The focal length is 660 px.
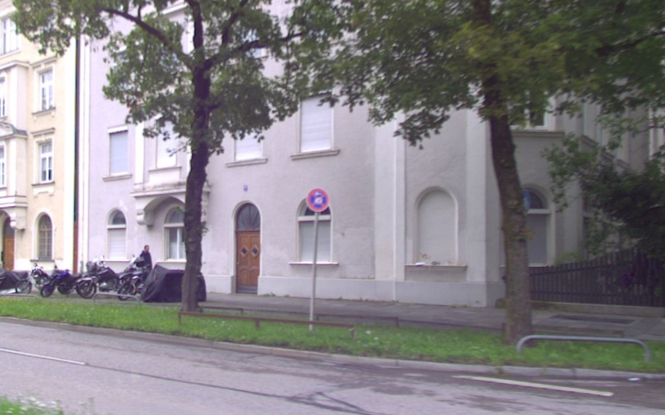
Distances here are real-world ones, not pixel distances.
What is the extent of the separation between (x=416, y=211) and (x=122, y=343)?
10.9 meters

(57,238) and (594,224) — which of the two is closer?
(594,224)

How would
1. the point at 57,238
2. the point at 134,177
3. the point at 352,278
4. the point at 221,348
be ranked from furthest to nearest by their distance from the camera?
1. the point at 57,238
2. the point at 134,177
3. the point at 352,278
4. the point at 221,348

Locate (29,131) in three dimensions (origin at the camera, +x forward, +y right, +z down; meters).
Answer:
(32.18, -15.55, -3.85)

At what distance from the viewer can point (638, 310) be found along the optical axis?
690 inches

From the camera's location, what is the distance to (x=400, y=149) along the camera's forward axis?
20.9 meters

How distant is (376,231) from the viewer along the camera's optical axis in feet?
69.8

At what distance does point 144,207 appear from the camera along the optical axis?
86.6 ft

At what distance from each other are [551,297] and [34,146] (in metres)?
25.1

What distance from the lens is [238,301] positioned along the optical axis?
2226 centimetres

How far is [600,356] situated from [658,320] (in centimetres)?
713

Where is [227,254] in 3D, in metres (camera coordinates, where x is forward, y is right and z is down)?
(24.61, -4.00, 1.73)

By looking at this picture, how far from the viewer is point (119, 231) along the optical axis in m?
28.2

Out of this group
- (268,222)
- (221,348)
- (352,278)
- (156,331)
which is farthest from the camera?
(268,222)

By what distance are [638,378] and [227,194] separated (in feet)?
57.3

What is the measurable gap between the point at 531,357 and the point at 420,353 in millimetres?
1526

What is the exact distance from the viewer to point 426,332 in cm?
1366

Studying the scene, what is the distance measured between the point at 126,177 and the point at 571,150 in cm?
1777

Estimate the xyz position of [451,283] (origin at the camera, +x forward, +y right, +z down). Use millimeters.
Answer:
(19765, 3331, 2154)

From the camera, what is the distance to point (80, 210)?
96.7 feet

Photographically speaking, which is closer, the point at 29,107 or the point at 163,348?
the point at 163,348

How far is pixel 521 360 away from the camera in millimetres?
9756

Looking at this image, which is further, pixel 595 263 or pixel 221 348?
pixel 595 263
